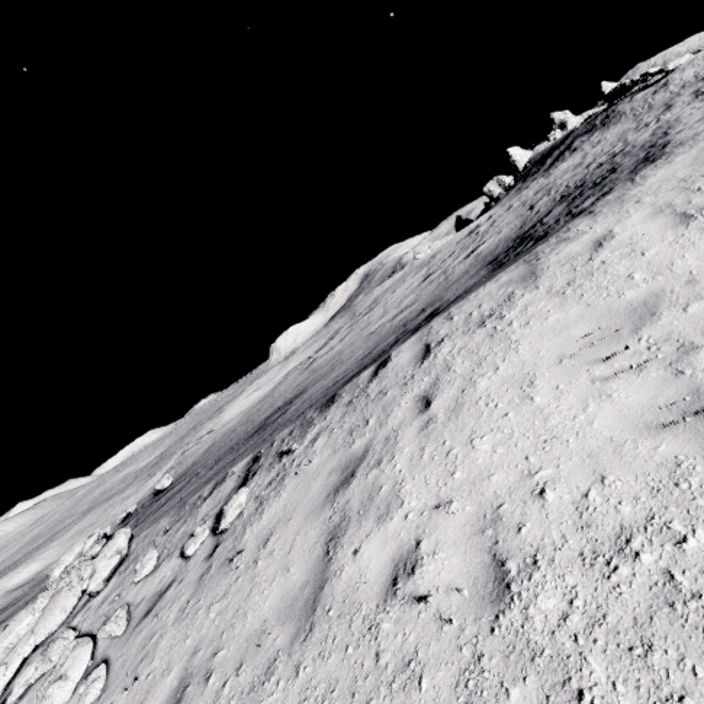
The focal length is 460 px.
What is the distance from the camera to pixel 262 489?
7.78 metres

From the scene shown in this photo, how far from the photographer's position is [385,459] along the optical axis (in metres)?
5.97

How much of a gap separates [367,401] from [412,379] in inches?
36.0

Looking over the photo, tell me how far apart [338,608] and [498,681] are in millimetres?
1873

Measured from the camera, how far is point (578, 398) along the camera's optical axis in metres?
4.74

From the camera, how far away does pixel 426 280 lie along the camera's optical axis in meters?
22.0

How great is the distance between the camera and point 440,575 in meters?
4.05

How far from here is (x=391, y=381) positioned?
7549 mm

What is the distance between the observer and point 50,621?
9.02 m

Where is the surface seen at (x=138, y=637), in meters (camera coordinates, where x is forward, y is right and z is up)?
(6.94, -3.15, -4.24)

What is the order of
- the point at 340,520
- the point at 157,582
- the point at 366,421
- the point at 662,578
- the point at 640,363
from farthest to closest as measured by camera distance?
the point at 157,582 → the point at 366,421 → the point at 340,520 → the point at 640,363 → the point at 662,578

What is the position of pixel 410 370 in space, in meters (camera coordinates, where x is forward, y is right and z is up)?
(7.36, 0.93, -0.31)

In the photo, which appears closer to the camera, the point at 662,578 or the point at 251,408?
the point at 662,578

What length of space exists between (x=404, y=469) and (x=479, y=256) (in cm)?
1361

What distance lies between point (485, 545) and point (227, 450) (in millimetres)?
11259

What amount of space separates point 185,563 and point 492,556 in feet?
19.1

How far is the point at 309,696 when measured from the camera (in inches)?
159

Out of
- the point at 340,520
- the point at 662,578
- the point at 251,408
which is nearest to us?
the point at 662,578

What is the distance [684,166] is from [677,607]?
28.1 feet

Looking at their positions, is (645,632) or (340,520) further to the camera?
(340,520)

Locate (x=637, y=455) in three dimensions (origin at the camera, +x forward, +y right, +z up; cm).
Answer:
(383, 241, -87)

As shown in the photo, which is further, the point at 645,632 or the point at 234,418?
the point at 234,418

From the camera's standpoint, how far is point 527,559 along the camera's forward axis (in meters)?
3.62
